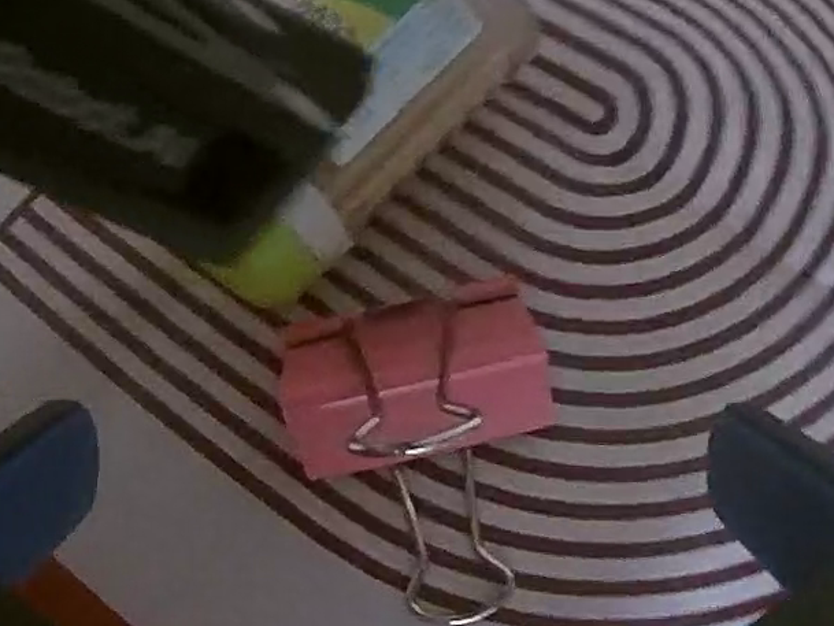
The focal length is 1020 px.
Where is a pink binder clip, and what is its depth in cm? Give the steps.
Pixel: (395, 388)
Opposite edges: (396, 306), (469, 625)
Span in pixels = √((469 - 396)² + (625 - 306)²) = 327 px
True span ≈ 6.5 cm
Depth = focal length × true span / span in pixels = 1020 × 6.5 / 327 = 20.3 cm
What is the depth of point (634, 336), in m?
0.21
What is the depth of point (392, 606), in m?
0.19
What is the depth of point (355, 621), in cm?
18.7
